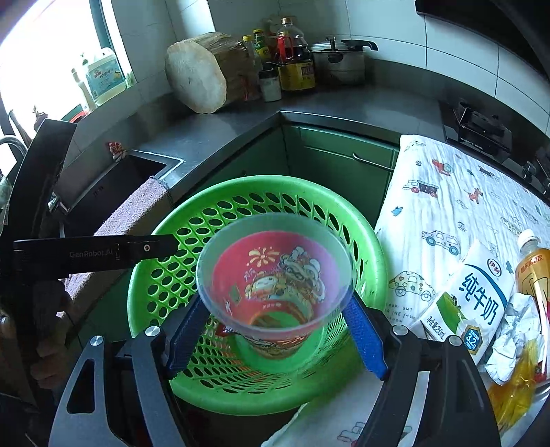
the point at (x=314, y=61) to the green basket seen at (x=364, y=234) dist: 0.722 metres
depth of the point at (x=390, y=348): 0.066 metres
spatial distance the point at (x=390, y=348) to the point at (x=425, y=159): 0.323 metres
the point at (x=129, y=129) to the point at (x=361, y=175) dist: 0.815 metres
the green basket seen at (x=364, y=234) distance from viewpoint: 0.190 metres
